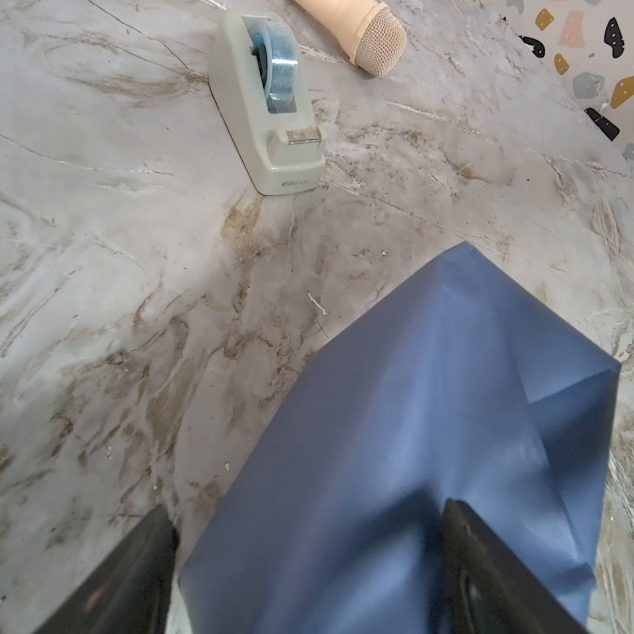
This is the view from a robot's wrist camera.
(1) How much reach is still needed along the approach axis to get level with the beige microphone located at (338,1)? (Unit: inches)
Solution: approx. 14.0 inches
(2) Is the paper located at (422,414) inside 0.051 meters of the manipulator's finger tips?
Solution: yes
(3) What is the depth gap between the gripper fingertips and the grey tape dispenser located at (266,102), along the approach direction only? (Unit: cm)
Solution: approx. 23.3 centimeters
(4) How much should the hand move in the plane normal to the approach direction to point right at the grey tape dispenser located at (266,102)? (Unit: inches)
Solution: left: 1.0 inches, up: 3.6 inches
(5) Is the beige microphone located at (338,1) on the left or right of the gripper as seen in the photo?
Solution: right
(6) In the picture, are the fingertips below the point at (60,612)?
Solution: no
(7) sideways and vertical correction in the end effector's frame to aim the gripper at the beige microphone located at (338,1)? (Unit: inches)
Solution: right: 1.2 inches, up: 6.6 inches
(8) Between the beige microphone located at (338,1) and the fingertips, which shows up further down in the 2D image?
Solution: the fingertips
